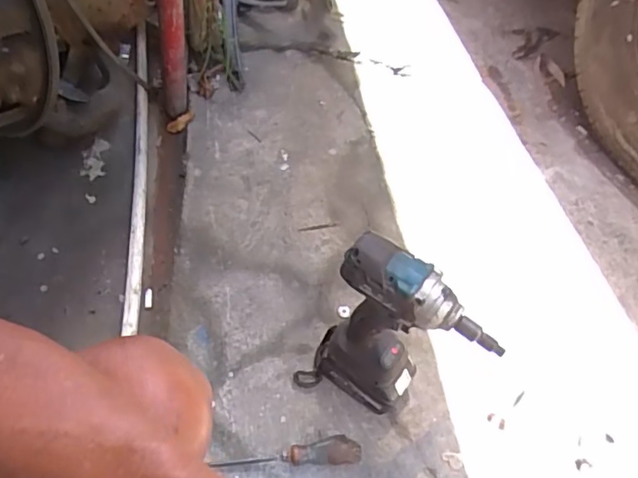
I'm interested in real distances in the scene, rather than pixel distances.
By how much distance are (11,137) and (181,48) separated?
0.306 meters

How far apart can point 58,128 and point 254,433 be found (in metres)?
0.570

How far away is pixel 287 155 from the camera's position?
0.955 metres

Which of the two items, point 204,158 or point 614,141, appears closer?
point 204,158

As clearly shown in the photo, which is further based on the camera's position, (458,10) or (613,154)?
(458,10)

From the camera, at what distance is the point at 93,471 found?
10.55 inches

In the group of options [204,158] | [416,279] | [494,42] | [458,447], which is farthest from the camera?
[494,42]

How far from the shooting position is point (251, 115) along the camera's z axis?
0.988 m

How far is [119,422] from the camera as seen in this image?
0.284m

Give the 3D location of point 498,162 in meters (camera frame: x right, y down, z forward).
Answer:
(0.337, -0.144, 1.048)

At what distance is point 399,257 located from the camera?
552 millimetres

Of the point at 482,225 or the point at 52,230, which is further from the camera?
the point at 482,225

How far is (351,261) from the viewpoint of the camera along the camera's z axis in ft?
1.807

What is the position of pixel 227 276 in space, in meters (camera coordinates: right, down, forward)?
(-0.136, 0.055, 0.796)

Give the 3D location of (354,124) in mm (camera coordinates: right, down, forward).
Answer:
(66, -213, 1014)

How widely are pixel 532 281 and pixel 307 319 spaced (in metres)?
0.378

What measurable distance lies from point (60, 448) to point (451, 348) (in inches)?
23.67

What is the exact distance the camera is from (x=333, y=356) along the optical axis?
68.6cm

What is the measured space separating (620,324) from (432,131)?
471 mm

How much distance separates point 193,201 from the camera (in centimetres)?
86.6

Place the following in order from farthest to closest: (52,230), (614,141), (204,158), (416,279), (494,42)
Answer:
1. (494,42)
2. (614,141)
3. (204,158)
4. (52,230)
5. (416,279)

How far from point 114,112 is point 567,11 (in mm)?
1045

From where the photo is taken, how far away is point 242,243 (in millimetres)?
833
